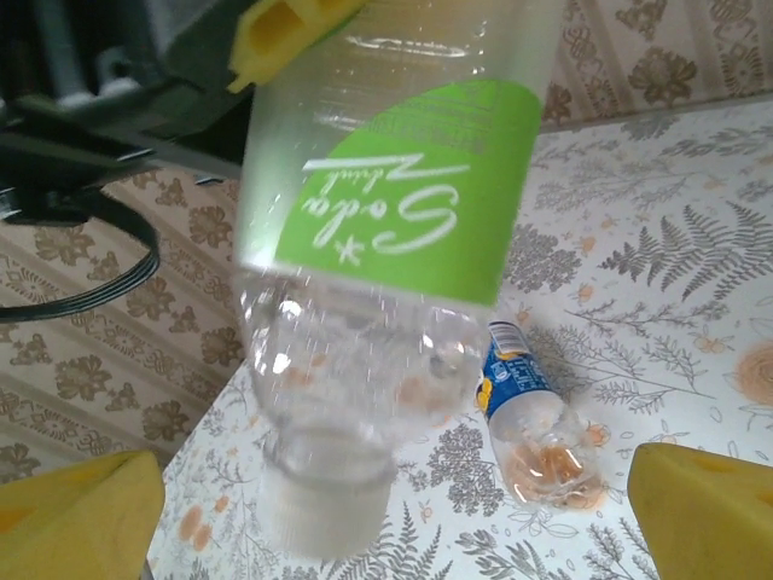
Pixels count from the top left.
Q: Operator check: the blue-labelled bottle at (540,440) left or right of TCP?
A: right
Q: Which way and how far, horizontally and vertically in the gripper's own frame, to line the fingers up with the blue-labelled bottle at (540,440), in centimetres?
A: right by 10.8 centimetres / down by 16.7 centimetres
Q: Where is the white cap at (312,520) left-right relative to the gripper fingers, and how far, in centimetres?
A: left by 1.6 centimetres
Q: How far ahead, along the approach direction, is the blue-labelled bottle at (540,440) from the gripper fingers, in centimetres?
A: 18.8 centimetres
